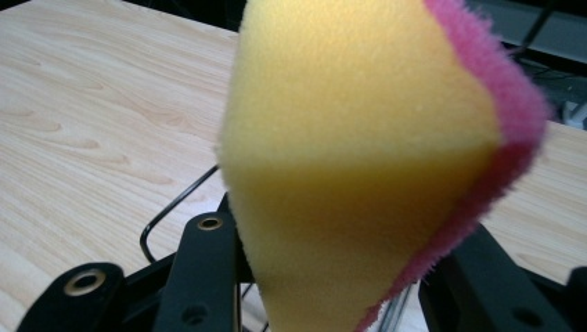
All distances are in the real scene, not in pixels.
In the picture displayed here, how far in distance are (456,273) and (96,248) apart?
0.723 feet

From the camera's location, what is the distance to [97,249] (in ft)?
0.66

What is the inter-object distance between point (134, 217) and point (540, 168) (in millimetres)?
335

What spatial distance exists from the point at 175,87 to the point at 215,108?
0.197 ft

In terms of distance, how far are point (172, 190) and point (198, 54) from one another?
20.6cm

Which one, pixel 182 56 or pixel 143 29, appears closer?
pixel 182 56

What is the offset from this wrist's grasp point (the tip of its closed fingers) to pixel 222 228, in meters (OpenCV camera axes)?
(-0.027, 0.009, -0.036)

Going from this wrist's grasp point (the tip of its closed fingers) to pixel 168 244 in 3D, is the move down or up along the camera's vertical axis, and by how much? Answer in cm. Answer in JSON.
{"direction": "down", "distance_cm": 4.7}

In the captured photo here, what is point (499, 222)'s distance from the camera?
0.732 feet

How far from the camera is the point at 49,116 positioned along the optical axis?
28.9 cm

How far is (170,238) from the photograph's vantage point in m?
0.21

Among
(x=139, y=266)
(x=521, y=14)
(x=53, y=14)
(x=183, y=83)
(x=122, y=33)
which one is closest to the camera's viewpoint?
(x=139, y=266)

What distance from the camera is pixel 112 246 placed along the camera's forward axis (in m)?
0.20

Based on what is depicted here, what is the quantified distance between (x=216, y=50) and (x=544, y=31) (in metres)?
1.41

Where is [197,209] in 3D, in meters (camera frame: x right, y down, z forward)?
(-0.071, 0.033, 0.224)

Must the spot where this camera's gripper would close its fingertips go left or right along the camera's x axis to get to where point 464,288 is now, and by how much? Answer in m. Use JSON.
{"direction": "right", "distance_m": 0.025}

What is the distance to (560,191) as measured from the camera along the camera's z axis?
0.24 m

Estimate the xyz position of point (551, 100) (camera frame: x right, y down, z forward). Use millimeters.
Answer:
(1163, -295, 1343)

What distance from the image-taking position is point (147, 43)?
38.4 cm

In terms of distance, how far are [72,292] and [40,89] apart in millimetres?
360

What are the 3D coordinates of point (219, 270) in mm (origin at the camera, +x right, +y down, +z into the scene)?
(-15, 22, 62)

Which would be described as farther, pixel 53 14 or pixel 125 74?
pixel 53 14

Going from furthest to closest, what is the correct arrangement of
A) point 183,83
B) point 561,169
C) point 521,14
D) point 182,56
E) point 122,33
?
point 521,14 → point 122,33 → point 182,56 → point 183,83 → point 561,169

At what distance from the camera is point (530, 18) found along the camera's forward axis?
1.18 metres

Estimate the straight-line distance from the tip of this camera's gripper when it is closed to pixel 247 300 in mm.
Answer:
109

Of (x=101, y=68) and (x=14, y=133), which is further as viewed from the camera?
(x=101, y=68)

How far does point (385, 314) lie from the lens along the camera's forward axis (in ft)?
0.58
